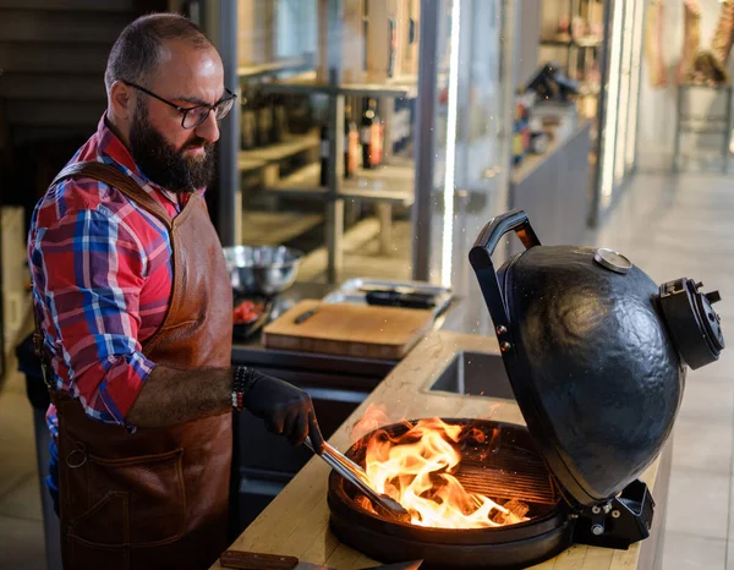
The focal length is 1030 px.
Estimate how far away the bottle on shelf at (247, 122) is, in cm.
482.0
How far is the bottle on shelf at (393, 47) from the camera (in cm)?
469.1
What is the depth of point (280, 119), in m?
4.965
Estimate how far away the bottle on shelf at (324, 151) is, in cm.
504.3
